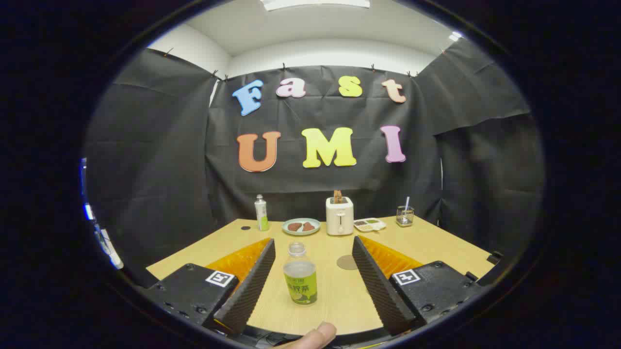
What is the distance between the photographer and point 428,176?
94.2 cm

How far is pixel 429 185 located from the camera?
3.082 ft

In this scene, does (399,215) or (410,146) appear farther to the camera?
(410,146)

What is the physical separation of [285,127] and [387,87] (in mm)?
915

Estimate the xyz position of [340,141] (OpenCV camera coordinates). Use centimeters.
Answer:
(16.7, -26.6, 98.0)

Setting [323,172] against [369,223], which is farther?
[323,172]

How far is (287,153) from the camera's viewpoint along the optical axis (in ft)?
3.21

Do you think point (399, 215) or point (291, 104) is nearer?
point (399, 215)

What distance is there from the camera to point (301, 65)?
982mm

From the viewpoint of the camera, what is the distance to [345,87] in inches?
38.79

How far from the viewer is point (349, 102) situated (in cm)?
98.5

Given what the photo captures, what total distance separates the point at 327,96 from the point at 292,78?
1.165 feet

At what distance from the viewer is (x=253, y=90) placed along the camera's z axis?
97.4 centimetres

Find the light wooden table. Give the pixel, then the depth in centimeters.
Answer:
(436,247), 36.9 centimeters

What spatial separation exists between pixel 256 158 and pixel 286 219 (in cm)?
49.5

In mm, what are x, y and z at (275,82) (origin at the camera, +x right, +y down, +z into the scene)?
(-312, -874, 992)

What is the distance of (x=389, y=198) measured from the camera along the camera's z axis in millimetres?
955

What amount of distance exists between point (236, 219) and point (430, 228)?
1116 mm
